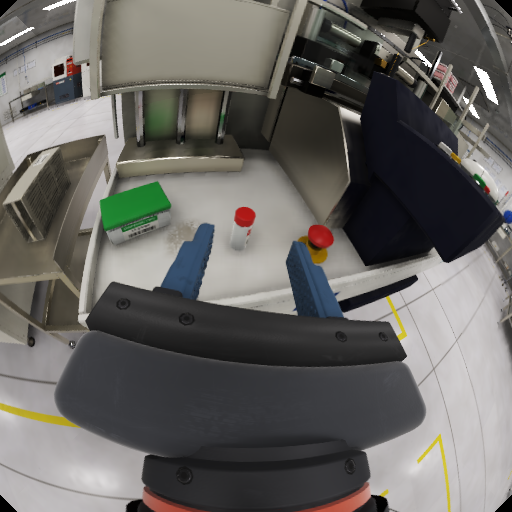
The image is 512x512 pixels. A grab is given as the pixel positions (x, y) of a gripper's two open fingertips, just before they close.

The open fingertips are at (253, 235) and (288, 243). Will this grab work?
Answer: No

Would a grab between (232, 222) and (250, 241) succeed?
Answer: Yes

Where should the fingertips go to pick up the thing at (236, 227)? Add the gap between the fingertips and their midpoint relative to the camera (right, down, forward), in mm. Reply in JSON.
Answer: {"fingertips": [[223, 227], [258, 235]], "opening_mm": 44, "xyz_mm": [-18, -30, 259]}

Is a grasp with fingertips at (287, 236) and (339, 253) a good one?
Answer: Yes

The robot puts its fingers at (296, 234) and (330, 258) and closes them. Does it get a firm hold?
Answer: Yes

